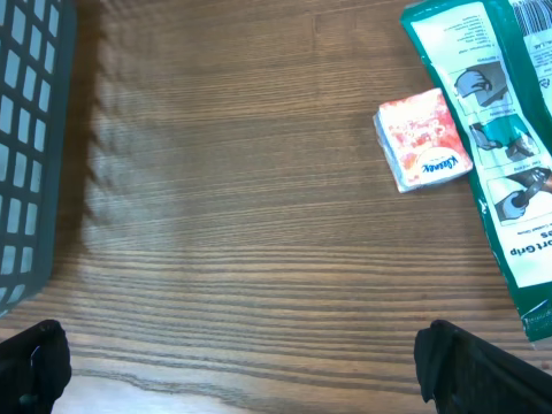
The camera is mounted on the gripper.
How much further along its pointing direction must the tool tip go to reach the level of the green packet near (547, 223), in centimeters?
17.2
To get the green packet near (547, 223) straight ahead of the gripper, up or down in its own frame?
down
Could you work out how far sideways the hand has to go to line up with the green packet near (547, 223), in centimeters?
22.4 right
